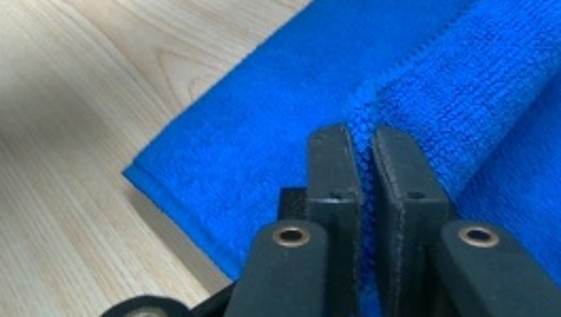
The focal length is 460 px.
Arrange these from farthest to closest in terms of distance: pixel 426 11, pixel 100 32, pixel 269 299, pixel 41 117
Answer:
1. pixel 100 32
2. pixel 41 117
3. pixel 426 11
4. pixel 269 299

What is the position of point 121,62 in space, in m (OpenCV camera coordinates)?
(-0.074, -0.045, 0.219)

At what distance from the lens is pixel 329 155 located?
9.3cm

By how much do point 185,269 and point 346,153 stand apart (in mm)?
84

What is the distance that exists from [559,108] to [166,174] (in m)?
0.140

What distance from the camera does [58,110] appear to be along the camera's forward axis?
211mm

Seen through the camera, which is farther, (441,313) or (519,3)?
(519,3)

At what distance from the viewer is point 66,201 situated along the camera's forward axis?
181 millimetres

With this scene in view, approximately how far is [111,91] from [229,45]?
57 mm

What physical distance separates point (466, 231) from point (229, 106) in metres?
0.125

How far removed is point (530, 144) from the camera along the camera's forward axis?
146 millimetres

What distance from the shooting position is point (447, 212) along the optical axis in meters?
0.075

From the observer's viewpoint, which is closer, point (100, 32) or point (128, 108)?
point (128, 108)

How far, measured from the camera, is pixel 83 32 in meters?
0.239

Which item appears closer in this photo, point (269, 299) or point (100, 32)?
point (269, 299)

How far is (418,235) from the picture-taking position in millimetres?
75

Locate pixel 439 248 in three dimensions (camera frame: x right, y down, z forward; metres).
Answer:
(0.024, 0.014, 0.068)

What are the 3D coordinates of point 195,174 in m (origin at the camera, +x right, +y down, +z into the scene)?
(-0.029, 0.005, 0.165)

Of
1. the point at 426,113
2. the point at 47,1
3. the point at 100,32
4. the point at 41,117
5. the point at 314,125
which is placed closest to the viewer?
the point at 426,113

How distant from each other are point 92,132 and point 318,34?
10.4 cm

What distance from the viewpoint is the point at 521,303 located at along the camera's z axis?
54mm

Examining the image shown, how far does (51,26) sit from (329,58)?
15.6 cm

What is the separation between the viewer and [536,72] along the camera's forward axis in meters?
0.135
